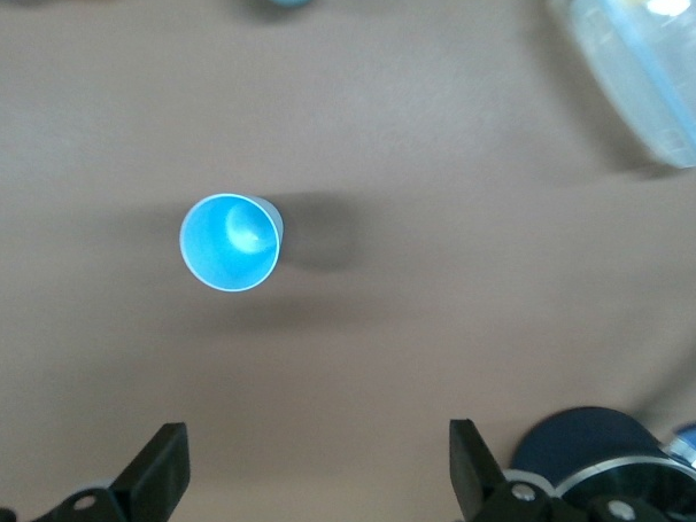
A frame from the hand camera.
**Question:** which one closer to camera, the spot at column 15, row 437 or the spot at column 162, row 448?
**Answer:** spot at column 162, row 448

**Question:** Looking at this photo, what's the depth of the spot at column 291, row 251? I need it in centimeters. Round it. Just the number.
**Answer:** 43

**Question:** Can you estimate how far the spot at column 291, row 251 is from the spot at column 94, row 300? I need it in centimeters. Round it. Just the number.
**Answer:** 21

**Question:** What is the depth value of the spot at column 620, row 413? I need it in centimeters. Round it. Just the number.
**Answer:** 46

**Question:** Which is closer to where the photo was taken from, the spot at column 94, row 300 or the spot at column 200, row 275?
**Answer:** spot at column 200, row 275

**Question:** Less than 79cm from the camera: is that where the spot at column 165, row 80 is? Return a boolean.
**Answer:** true

**Question:** What is the Euclidean distance between the spot at column 200, row 275 and the spot at column 162, row 448? I need it in centimeters. Round it. Just the number.
**Answer:** 24

